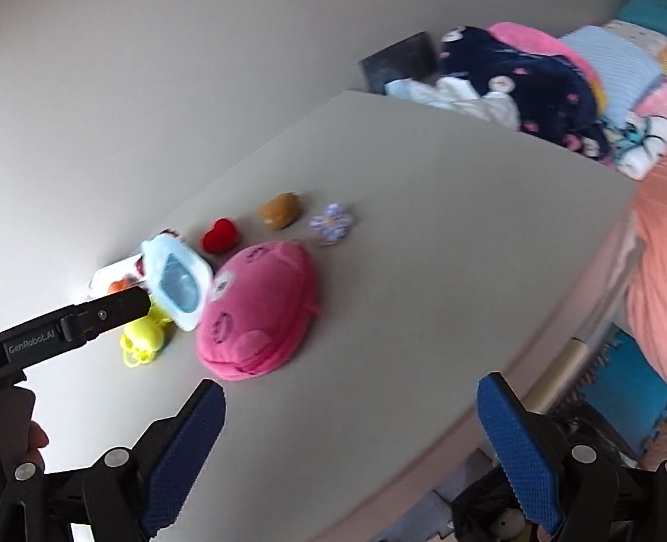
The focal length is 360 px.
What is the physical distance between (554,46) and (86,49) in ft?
2.457

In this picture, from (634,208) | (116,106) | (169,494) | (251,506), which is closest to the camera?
(169,494)

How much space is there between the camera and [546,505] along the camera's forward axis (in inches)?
2.29

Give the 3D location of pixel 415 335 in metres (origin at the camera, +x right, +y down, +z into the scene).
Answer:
(0.059, 0.046, 0.253)

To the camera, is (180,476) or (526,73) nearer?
(180,476)

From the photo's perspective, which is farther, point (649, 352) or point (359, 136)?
point (649, 352)

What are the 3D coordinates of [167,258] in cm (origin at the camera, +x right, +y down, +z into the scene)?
(-16.3, -1.3, 32.9)

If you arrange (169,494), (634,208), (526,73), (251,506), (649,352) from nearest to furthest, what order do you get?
(169,494)
(251,506)
(634,208)
(526,73)
(649,352)

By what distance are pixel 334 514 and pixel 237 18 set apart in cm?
59.6

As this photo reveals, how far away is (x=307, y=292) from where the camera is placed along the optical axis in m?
0.289

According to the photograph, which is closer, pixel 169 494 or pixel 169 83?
pixel 169 494

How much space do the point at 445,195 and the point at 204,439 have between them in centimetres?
30.1

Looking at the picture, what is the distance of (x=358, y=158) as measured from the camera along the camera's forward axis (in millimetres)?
424

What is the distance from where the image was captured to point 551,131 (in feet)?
1.455

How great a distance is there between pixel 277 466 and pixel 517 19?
1.062 meters

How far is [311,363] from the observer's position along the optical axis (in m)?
0.272

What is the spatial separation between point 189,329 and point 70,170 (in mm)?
325

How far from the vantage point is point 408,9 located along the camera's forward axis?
1.806 ft

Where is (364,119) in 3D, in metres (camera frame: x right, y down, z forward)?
(0.042, -0.217, 0.486)

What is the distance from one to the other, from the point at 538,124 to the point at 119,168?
628mm

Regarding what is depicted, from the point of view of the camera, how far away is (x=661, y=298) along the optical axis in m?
0.515

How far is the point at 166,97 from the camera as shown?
442 millimetres

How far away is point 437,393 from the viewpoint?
220mm
